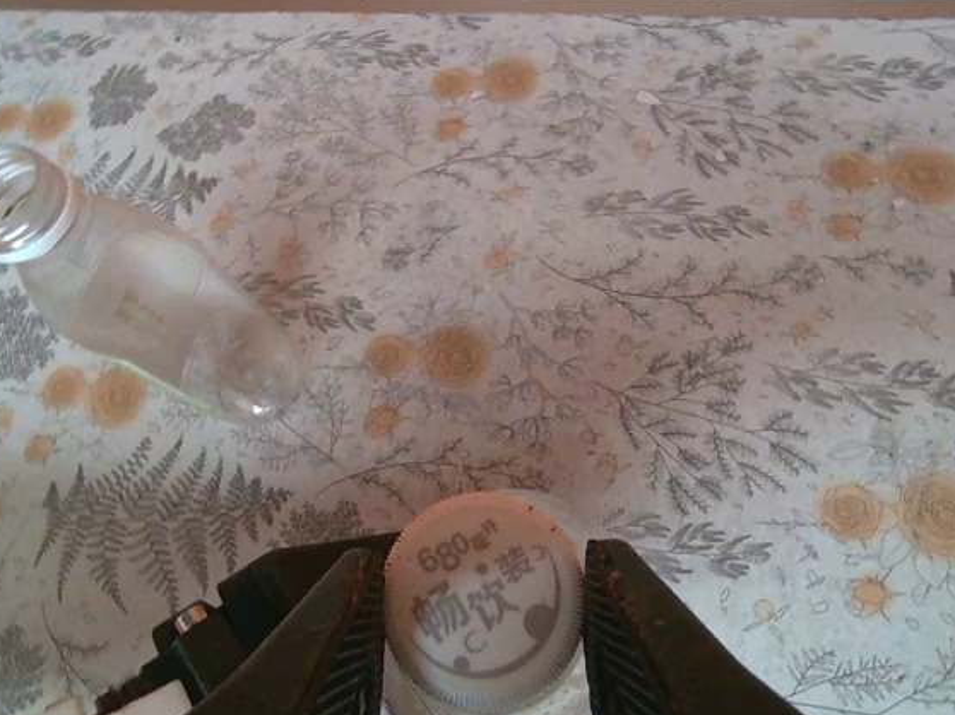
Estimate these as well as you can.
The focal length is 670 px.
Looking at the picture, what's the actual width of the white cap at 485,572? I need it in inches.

1.1 in

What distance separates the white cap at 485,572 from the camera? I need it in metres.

0.091 m

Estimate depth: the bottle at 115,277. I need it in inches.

10.2 in

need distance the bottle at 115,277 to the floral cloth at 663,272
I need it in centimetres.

28.2 cm

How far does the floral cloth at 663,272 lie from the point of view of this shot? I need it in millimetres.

387 mm

